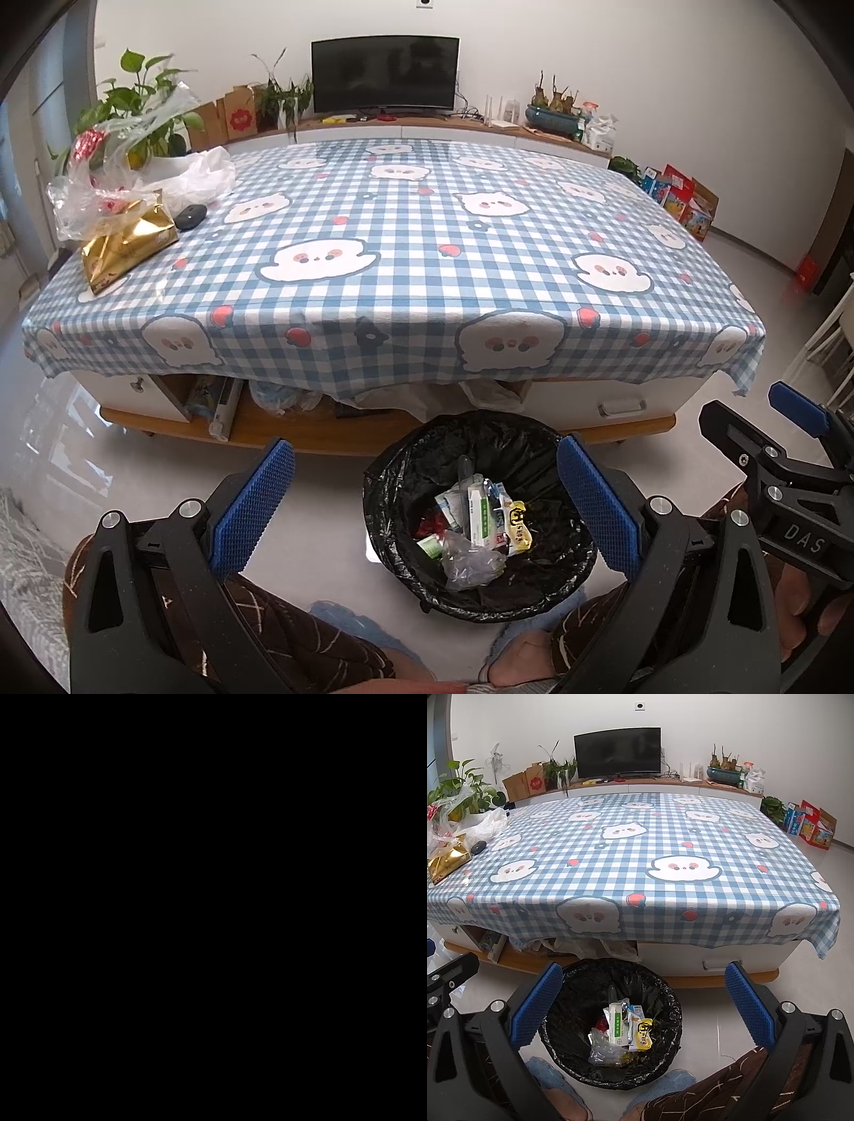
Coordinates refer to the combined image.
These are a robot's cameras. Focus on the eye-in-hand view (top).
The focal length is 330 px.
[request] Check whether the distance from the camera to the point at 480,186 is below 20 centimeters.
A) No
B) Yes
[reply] A)
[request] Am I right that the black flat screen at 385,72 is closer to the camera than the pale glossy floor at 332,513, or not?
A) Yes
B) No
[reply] B)
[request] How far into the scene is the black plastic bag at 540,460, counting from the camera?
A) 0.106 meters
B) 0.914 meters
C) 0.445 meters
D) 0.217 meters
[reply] C)
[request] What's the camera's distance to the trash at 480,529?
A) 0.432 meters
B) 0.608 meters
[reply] A)
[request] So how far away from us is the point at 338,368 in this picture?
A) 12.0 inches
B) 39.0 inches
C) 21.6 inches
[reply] A)
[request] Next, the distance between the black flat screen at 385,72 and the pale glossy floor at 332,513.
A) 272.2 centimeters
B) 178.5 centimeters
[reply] B)
